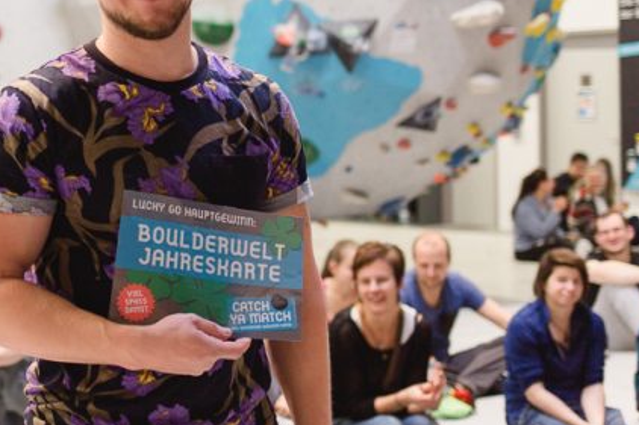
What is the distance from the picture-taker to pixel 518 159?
14038 mm

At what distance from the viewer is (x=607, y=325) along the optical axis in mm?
8421

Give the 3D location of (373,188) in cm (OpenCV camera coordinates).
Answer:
(27, -13, 791)

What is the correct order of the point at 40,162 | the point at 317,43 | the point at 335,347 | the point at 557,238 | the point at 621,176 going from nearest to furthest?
the point at 40,162
the point at 335,347
the point at 317,43
the point at 557,238
the point at 621,176

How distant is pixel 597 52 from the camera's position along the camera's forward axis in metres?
13.3

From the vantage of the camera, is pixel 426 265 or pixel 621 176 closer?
pixel 426 265

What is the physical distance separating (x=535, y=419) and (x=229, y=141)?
414 centimetres

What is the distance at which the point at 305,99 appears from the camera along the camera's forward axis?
7334 mm

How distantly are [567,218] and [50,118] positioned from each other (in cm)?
899

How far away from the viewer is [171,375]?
6.14 ft

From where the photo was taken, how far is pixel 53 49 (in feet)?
26.2

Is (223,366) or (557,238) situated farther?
(557,238)

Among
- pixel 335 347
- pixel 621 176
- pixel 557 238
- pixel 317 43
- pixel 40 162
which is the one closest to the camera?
pixel 40 162

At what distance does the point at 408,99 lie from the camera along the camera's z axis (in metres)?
7.49

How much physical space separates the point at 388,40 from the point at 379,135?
1.83ft

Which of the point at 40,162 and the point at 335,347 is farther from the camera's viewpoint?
the point at 335,347

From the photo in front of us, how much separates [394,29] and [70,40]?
1.91 metres

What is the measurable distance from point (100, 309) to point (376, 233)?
1348 centimetres

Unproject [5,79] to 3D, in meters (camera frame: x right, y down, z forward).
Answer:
(-1.64, -0.69, 7.78)

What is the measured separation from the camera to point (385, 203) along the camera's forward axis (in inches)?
322

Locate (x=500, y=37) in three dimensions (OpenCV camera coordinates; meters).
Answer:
(0.89, -0.87, 7.59)

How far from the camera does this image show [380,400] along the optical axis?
5462 mm

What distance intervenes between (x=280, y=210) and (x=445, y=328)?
4.68 meters
